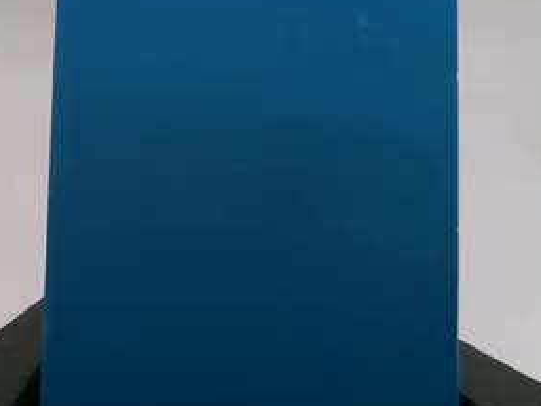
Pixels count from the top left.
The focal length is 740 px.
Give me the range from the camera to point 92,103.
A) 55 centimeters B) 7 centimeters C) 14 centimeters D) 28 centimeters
B) 7 centimeters
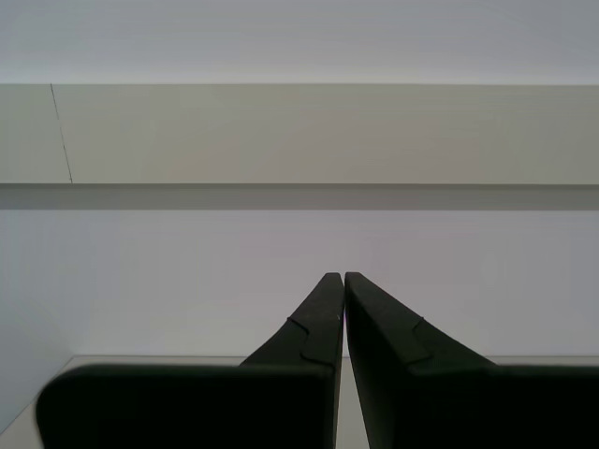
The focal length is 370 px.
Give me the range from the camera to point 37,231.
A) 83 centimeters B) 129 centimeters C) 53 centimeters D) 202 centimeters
C) 53 centimeters
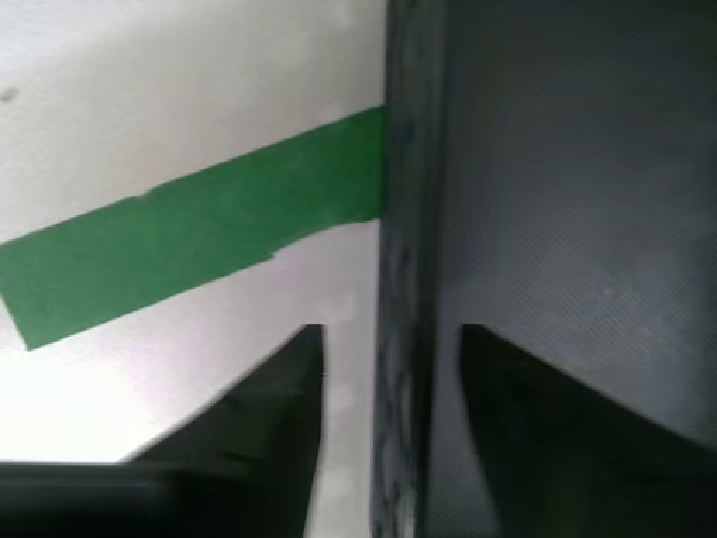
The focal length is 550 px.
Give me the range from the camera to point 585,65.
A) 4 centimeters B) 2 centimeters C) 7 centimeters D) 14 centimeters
D) 14 centimeters
